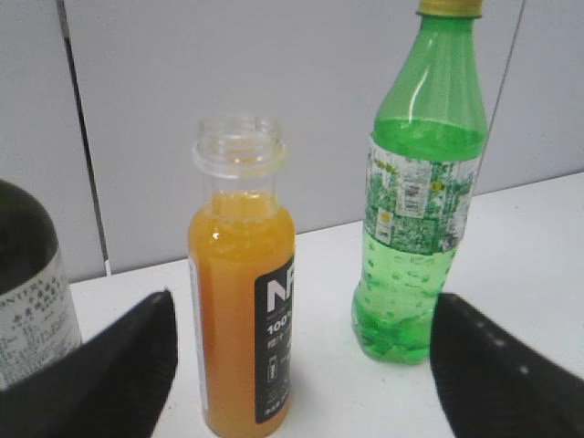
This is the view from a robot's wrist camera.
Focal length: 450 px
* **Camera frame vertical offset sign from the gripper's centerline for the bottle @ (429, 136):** up
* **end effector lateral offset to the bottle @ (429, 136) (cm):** 7 to the right
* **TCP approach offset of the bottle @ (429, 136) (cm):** 13
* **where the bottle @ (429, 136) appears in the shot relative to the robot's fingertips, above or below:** above
